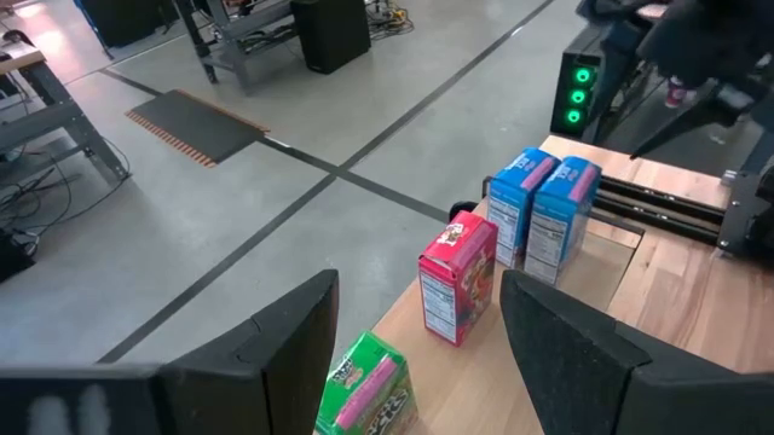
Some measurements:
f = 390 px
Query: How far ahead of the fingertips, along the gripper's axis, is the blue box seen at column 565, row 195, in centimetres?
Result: 25.8 cm
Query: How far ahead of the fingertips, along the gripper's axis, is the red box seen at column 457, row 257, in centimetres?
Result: 20.5 cm
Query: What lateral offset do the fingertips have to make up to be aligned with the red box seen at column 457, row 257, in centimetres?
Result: 4.7 cm right
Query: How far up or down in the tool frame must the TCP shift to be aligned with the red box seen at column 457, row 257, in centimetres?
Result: 8.7 cm down
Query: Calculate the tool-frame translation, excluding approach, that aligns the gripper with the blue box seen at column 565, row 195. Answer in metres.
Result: 0.155 m right, then 0.047 m down
